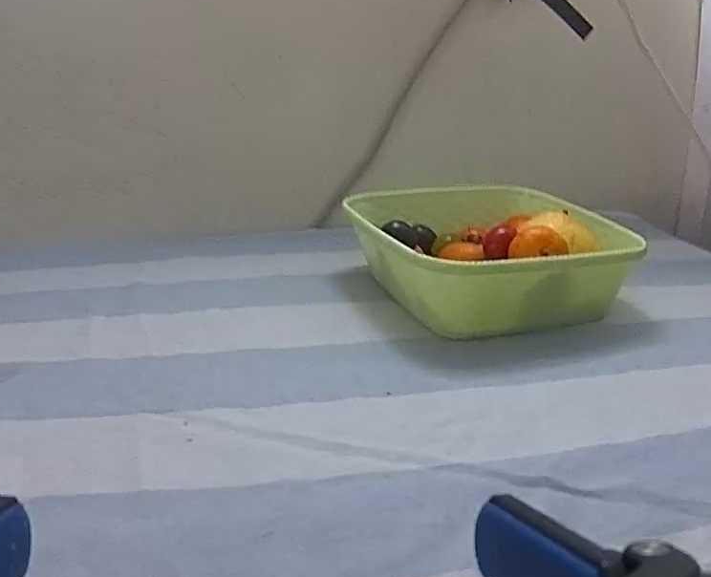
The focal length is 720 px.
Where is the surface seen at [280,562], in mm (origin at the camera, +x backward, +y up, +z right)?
(-249, -101, -26)

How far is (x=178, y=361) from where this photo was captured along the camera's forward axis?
1.257ft

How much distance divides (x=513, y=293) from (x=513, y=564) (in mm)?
291

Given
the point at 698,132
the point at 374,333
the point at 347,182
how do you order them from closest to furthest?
the point at 374,333, the point at 347,182, the point at 698,132

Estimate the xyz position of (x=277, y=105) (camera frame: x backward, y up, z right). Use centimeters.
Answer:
(-60.0, 15.9, -6.5)

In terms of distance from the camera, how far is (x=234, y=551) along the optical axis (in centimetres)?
25.3

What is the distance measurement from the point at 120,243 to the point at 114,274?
91 millimetres

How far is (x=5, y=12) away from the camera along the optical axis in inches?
19.87

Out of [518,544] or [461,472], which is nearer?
[518,544]

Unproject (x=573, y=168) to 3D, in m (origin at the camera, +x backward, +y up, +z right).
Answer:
(-0.699, 0.123, 0.224)

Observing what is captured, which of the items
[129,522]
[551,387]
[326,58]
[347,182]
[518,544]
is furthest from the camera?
[347,182]

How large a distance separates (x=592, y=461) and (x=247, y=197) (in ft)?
1.33

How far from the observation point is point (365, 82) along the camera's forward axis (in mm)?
612

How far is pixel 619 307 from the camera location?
1.544ft

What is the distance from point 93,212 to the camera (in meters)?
0.59

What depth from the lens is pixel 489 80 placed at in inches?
25.24

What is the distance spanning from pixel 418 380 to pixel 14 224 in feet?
1.31

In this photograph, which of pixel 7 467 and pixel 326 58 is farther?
pixel 326 58

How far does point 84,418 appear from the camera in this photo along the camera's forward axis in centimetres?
32.5

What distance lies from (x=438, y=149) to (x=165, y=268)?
27.9 cm

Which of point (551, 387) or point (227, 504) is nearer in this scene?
point (227, 504)

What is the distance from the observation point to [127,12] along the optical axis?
53.5 centimetres

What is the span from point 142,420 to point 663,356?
11.91 inches
